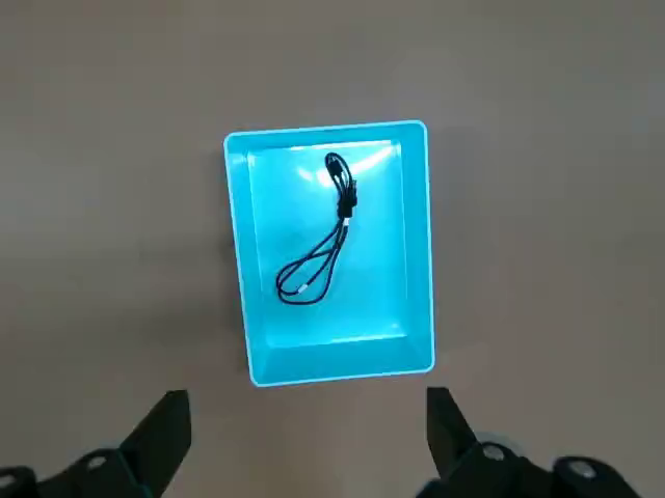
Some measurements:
Query: At what distance from the camera does the spot at pixel x=633, y=80 appear? Answer in a sentence.
Result: The spot at pixel x=633, y=80 lies at roughly 57.4 centimetres from the camera.
Query: At what distance from the camera does the spot at pixel x=74, y=397 appear? Answer in a sentence.
Result: The spot at pixel x=74, y=397 lies at roughly 61.3 centimetres from the camera.
Query: At what distance from the camera does the spot at pixel x=228, y=393 appear? Answer in a sentence.
Result: The spot at pixel x=228, y=393 lies at roughly 62.3 centimetres from the camera.
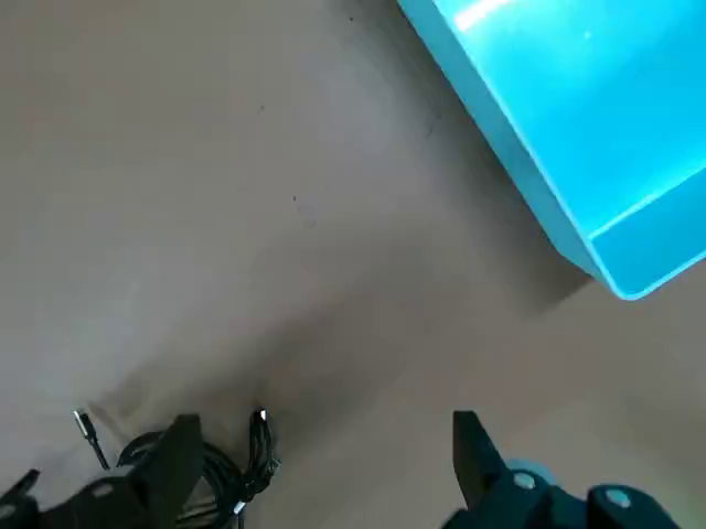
Query: At what distance from the camera does the spot at pixel x=226, y=399 appear? Answer in a sentence.
Result: The spot at pixel x=226, y=399 lies at roughly 42.5 centimetres from the camera.
Query: At what distance from the camera does the spot at pixel x=355, y=477 appear? Answer in a sentence.
Result: The spot at pixel x=355, y=477 lies at roughly 43.9 centimetres from the camera.
Query: At what distance from the camera does the spot at pixel x=313, y=444 appear? Answer in a sentence.
Result: The spot at pixel x=313, y=444 lies at roughly 43.3 centimetres from the camera.
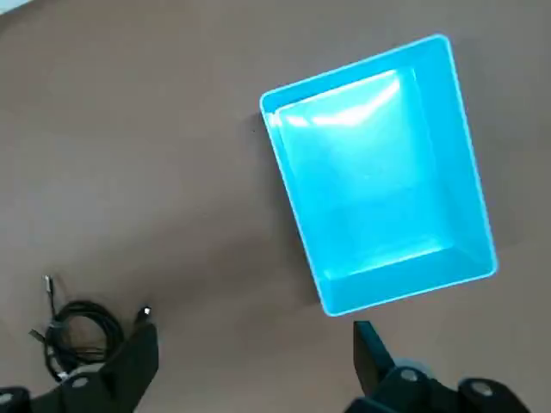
Query: At what distance from the camera does the spot at pixel x=405, y=40 appear? Answer in a sentence.
Result: The spot at pixel x=405, y=40 lies at roughly 49.0 centimetres from the camera.
Query: At what distance from the camera does the spot at pixel x=114, y=309 appear? Answer in a sentence.
Result: The spot at pixel x=114, y=309 lies at roughly 60.4 centimetres from the camera.
Query: At what distance from the camera does the spot at pixel x=330, y=249 appear? Answer in a sentence.
Result: The spot at pixel x=330, y=249 lies at roughly 55.3 centimetres from the camera.
